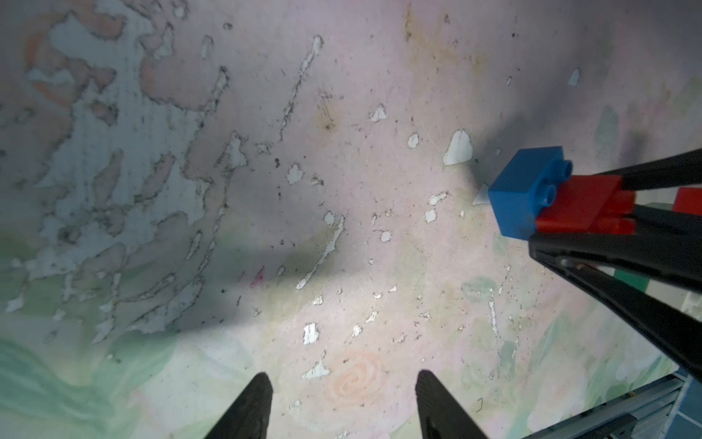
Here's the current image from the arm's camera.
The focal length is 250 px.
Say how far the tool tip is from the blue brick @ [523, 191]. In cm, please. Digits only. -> 11.1
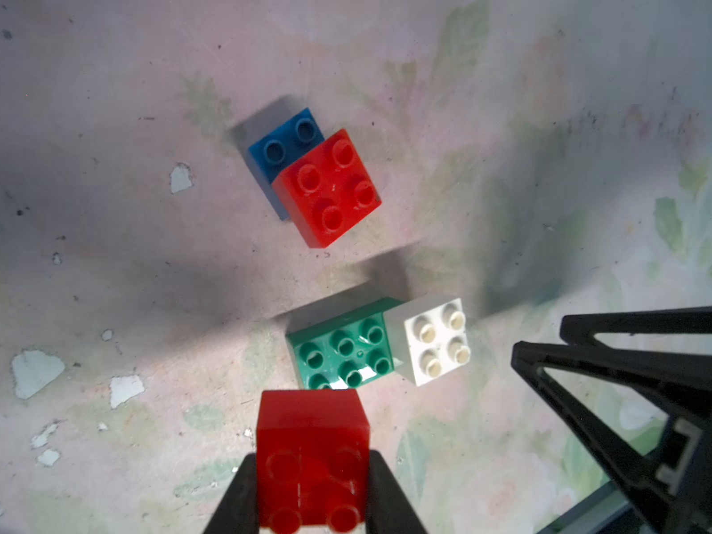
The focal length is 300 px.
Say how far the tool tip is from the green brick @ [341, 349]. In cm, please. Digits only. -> 5.5
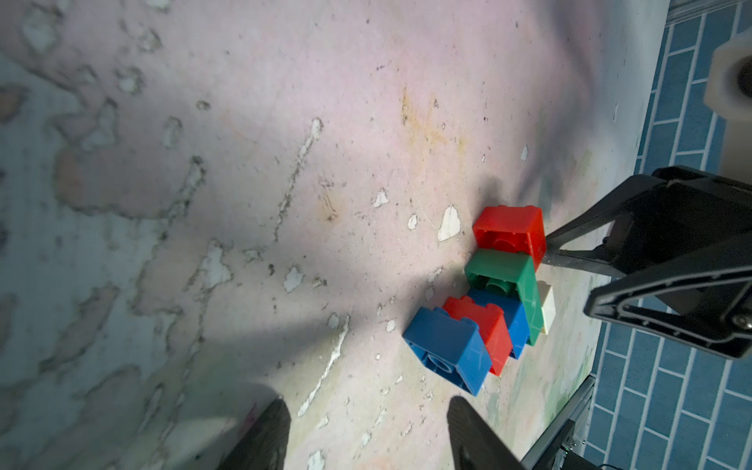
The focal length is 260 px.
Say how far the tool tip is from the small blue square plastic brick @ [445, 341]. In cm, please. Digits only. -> 4.6
